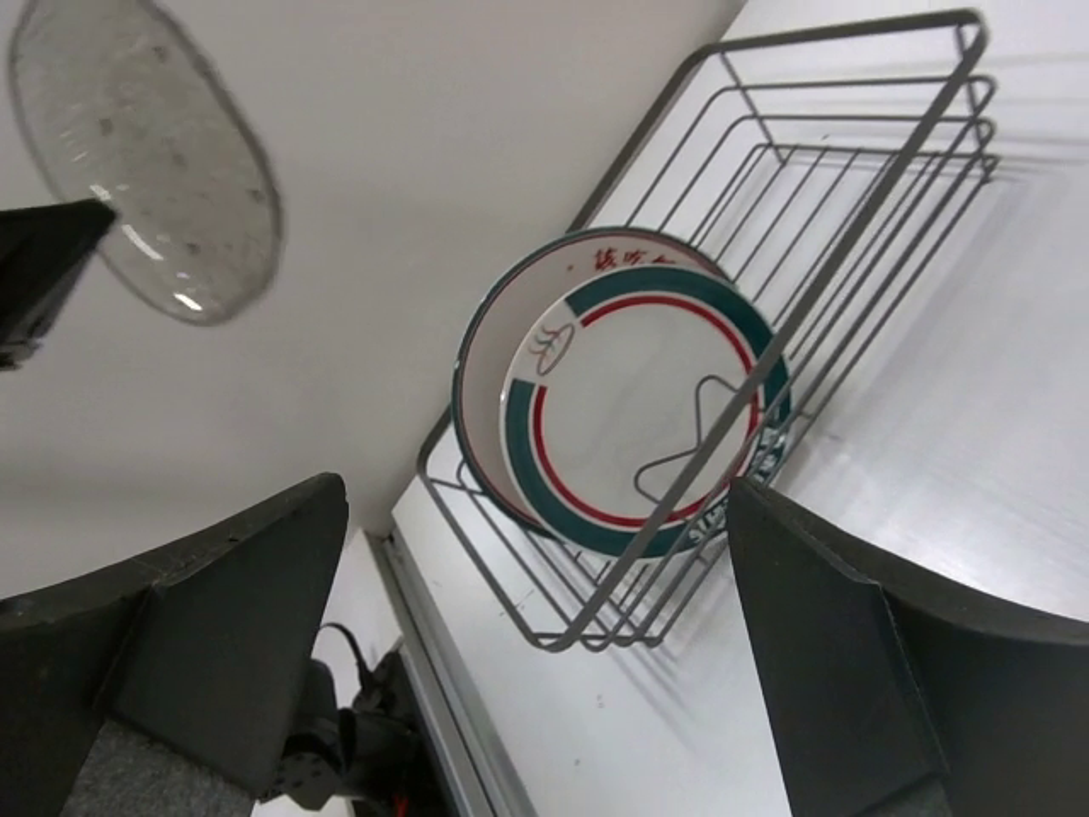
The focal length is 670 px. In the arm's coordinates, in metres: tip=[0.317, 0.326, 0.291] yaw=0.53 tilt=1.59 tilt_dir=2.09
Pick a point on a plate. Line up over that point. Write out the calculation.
Plate: pixel (625, 373)
Going straight down, the gripper lands at: (964, 739)
Offset right in the picture ≈ -0.081 m
Offset up in the picture ≈ 0.191 m
Picture right, in the arm's axes = (cos(yaw), sin(yaw)) = (cos(0.53), sin(0.53)) = (0.863, 0.506)
Picture up, in the arm's axes = (-sin(yaw), cos(yaw)) = (-0.506, 0.863)
Move = offset right × picture right + offset up × picture up = -0.081 × (0.863, 0.506) + 0.191 × (-0.506, 0.863) = (-0.167, 0.124) m
Target = tip + move = (0.317, 0.326) + (-0.167, 0.124) = (0.150, 0.450) m
Length of the move = √((-0.167)² + 0.124²) = 0.208 m
Already lined up (within 0.02 m)? 0.208 ≥ 0.02, so no
